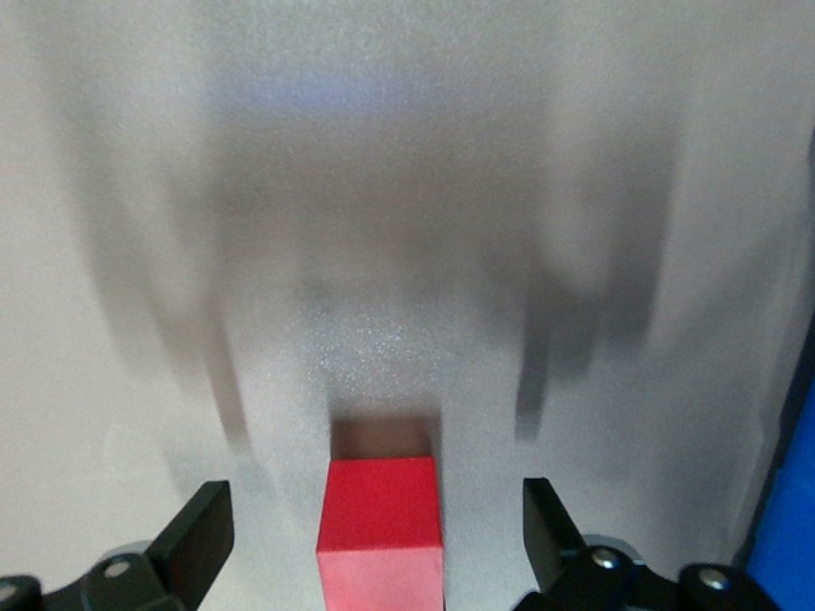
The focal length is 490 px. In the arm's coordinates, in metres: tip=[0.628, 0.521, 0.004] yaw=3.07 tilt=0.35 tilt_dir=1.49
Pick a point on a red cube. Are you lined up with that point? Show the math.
Red cube: at (380, 550)
Where the gripper would land: (377, 486)
Offset right in the picture: about 0.002 m
Offset up in the picture: about 0.011 m (measured in the arm's xy plane; from this camera angle, the point appears below the landing spot)
Picture right, in the arm's axes = (cos(yaw), sin(yaw)) = (cos(3.07), sin(3.07)) = (-0.997, 0.072)
Picture up, in the arm's axes = (-sin(yaw), cos(yaw)) = (-0.072, -0.997)
Move = offset right * picture right + offset up * picture up = 0.002 * (-0.997, 0.072) + 0.011 * (-0.072, -0.997) = (-0.003, -0.011) m
New position = tip + move = (0.628, 0.521) + (-0.003, -0.011) = (0.625, 0.510) m
Distance to move = sqrt((-0.003)^2 + (-0.011)^2) = 0.011 m
Lined up (within 0.02 m)? 0.011 < 0.02, so yes
